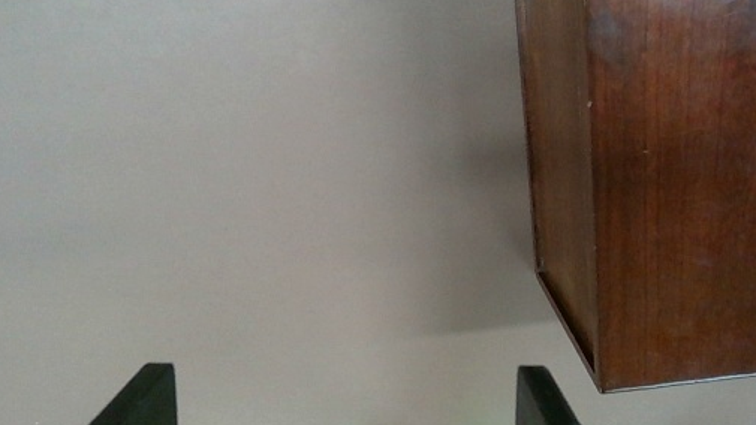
Prompt: What advance is still needed to bring the fingertips level with the box at pixel (x=707, y=139)?
Response: 237 millimetres

Prompt: Does reaching the box at pixel (x=707, y=139) mean moving the hand left or right?
Response: Right

Prompt: How far up or down in the gripper frame must the TCP shift to be aligned with the box at pixel (x=707, y=139)?
Response: 67 millimetres up

